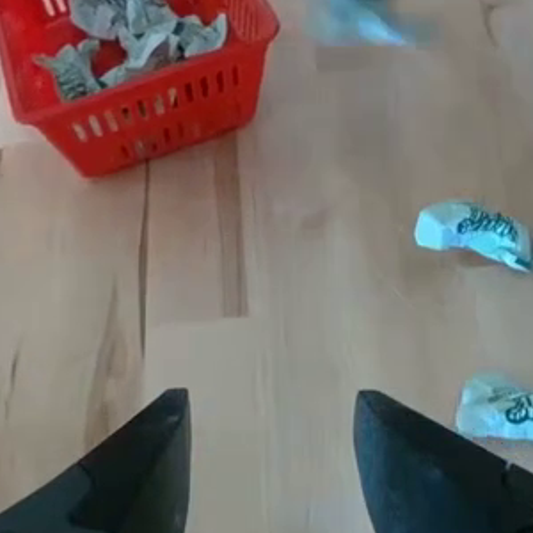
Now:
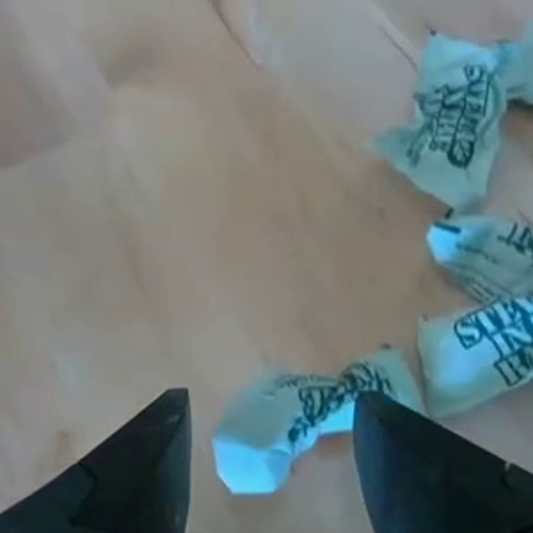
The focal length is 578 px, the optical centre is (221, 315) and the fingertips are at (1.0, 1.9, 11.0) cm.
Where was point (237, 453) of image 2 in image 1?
[428, 223]
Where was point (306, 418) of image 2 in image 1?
[469, 220]
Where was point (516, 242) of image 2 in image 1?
out of view
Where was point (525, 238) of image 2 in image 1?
out of view
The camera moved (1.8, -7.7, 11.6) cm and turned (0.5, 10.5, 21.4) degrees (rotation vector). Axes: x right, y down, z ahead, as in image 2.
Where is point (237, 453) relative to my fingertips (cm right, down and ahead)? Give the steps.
In image 1: (428, 223)
Lens distortion: small
With the camera's turn undone = (428, 223) rotated by (-0.5, -10.5, -21.4) degrees = (273, 184)
Disparity in y = 184 - 453 = -269 px
Pixels from centre = 184 - 315 = -131 px
Depth = (focal length * move down - pixels from centre * move ahead) / disparity = (578 * (-7.7) - (-131) * 11.6) / (-269) = (-4450.6 - (-1519.6)) / (-269) = -2931 / (-269) = 10.9 cm
Right of the camera = (x - centre x) * depth / focal length = (237 - 221) * 10.9 / 578 = 0.3 cm
Down from the camera = (y - centre y) * depth / focal length = (453 - 315) * 10.9 / 578 = 2.6 cm
Offset = (right, down, depth) - fingertips = (0.3, 2.6, 10.9) - (1.0, 1.9, 11.0) = (-0.7, 0.7, -0.1) cm
Between the fingers? yes
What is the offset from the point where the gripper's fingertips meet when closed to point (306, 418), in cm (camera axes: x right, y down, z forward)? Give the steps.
In image 1: (469, 220)
Lens distortion: small
With the camera's turn undone = (469, 220) rotated by (-0.5, -10.5, -21.4) degrees = (307, 169)
Disparity in y = 169 - 418 = -249 px
Pixels from centre = 169 - 315 = -146 px
Depth = (focal length * move down - pixels from centre * move ahead) / disparity = (578 * (-7.7) - (-146) * 11.6) / (-249) = (-4450.6 - (-1693.6)) / (-249) = -2757 / (-249) = 11.1 cm
Right of the camera = (x - centre x) * depth / focal length = (306 - 221) * 11.1 / 578 = 1.6 cm
Down from the camera = (y - centre y) * depth / focal length = (418 - 315) * 11.1 / 578 = 2.0 cm
Offset = (right, down, depth) - fingertips = (1.6, 2.0, 11.1) - (1.0, 1.9, 11.0) = (0.6, 0.1, 0.1) cm
Between the fingers? yes
